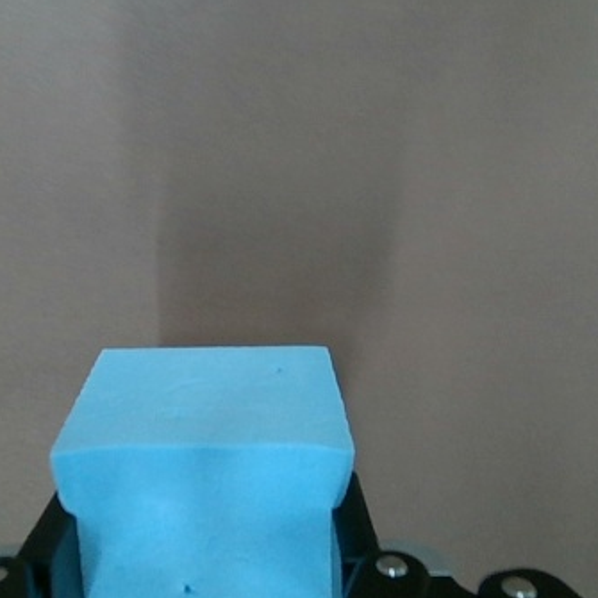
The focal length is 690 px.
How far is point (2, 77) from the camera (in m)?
0.212
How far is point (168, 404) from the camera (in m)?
0.144
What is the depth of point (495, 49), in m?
0.218
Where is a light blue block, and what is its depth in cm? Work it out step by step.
Pixel: (202, 459)
Edges: (70, 512), (331, 512)
Size in pixels = 331 − 70 = 261 px
Actual size ≈ 5.1 cm
Depth = focal length × actual size ÷ size in pixels = 690 × 5.1 ÷ 261 = 13.5 cm
